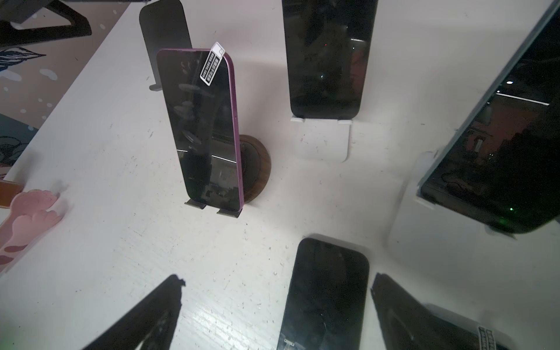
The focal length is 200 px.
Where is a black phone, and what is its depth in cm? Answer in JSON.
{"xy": [327, 28], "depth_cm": 15.9}
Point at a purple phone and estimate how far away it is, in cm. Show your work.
Pixel: (201, 106)
Opposite edges: (193, 49), (206, 204)
Size in pixels = √((206 - 193)² + (204 - 49)²) = 156 px
Actual size ≈ 14.4 cm
Depth = focal length · actual size / size in pixels = 200 · 14.4 / 156 = 18.5 cm
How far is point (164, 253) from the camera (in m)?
0.254
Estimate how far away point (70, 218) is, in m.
0.309
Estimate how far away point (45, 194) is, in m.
0.312
